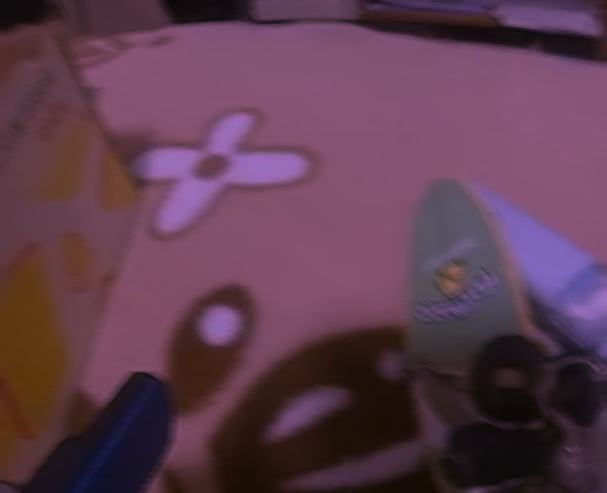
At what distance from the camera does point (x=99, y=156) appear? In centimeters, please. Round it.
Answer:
25
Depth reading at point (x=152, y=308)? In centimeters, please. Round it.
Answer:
25
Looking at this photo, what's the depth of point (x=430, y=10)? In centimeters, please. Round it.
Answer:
92
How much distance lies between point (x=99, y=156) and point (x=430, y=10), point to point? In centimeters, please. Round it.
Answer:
83
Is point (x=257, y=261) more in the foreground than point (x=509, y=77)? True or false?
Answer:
True.
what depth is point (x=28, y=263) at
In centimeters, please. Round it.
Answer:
20
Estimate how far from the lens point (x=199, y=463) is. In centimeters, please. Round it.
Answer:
20
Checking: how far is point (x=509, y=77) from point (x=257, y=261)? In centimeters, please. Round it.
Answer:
19
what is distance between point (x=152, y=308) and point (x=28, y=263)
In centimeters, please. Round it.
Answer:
6
